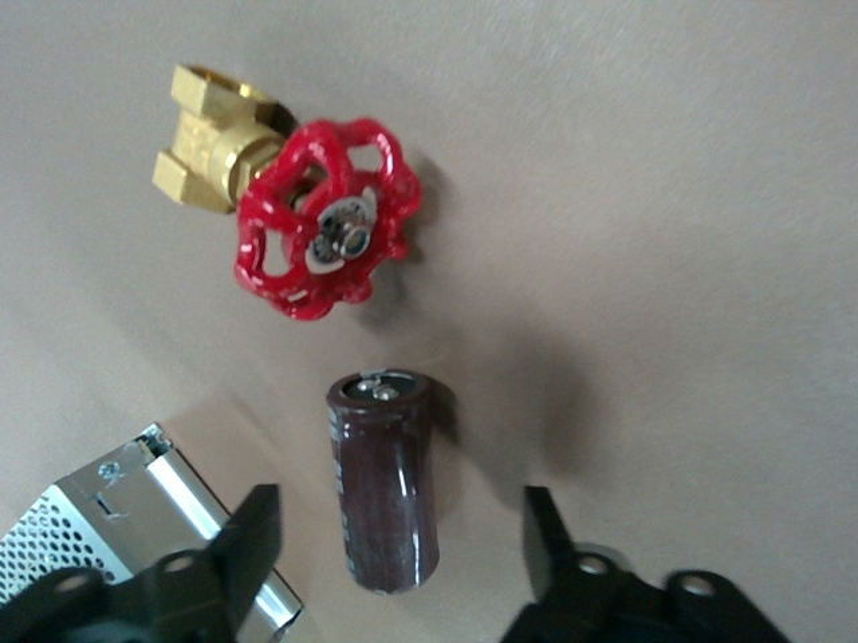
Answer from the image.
Reading this photo right to left, which comes first, the brass valve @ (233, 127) or the dark brown capacitor?
[A] the dark brown capacitor
[B] the brass valve

[A] the dark brown capacitor

Which of the dark brown capacitor or the brass valve could be slid right, as the camera sees it, without getting any closer to the other?
[A] the dark brown capacitor
[B] the brass valve

[A] the dark brown capacitor

